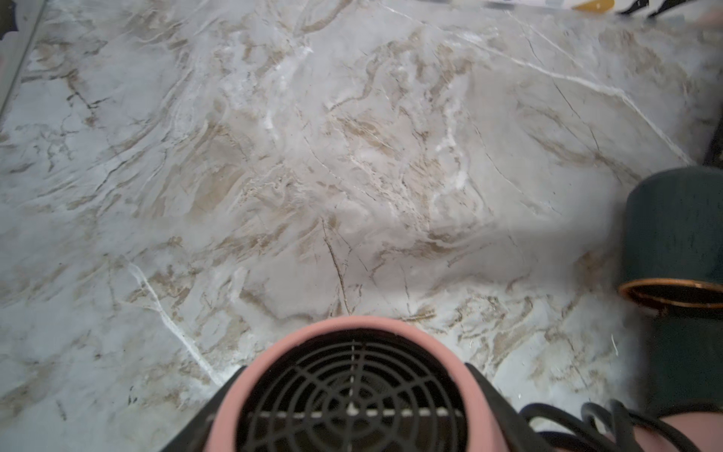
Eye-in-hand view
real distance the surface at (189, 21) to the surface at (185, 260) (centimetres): 26.5
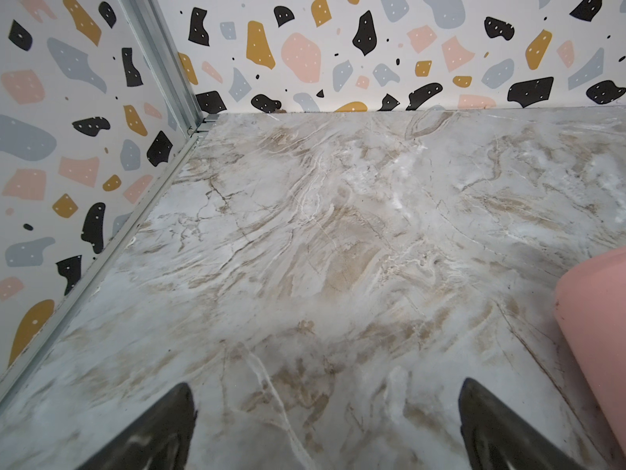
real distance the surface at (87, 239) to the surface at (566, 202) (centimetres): 51.1
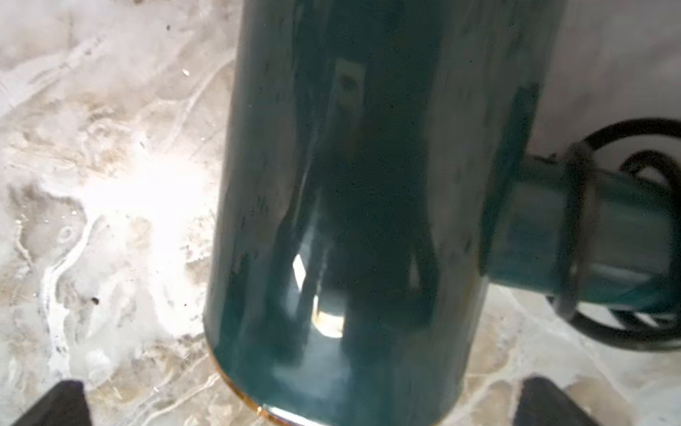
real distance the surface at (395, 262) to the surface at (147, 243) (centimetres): 12.6
